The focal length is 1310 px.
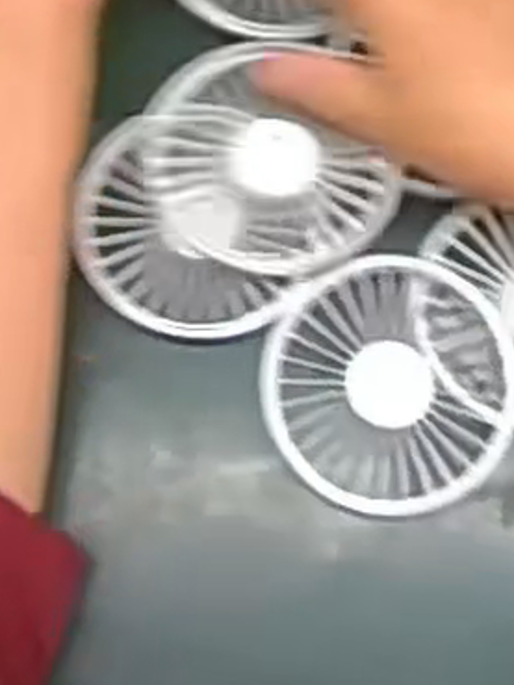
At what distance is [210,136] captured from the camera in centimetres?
48.1

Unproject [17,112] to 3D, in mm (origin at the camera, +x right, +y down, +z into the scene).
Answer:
(-76, -73, 414)

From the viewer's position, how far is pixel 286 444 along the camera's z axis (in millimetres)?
470

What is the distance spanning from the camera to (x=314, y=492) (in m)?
0.467

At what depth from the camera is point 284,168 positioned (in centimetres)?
46.6

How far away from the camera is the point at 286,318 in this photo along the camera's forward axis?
1.556 feet

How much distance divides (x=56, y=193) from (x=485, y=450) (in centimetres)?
17.1

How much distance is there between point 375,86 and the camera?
44.0 centimetres

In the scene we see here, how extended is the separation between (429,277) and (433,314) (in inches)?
0.53

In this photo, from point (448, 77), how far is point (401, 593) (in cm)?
18.0

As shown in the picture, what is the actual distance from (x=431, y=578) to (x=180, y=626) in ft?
0.293

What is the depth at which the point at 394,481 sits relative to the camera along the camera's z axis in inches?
18.22

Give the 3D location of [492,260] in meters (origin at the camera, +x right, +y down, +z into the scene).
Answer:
(0.086, -0.030, 0.475)

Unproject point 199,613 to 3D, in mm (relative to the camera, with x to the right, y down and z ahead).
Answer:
(-20, 94, 464)

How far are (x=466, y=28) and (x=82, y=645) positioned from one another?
0.249 meters

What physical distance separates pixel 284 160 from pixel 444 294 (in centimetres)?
7.4

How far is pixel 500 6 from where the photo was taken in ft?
1.399

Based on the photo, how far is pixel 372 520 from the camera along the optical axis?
468 millimetres
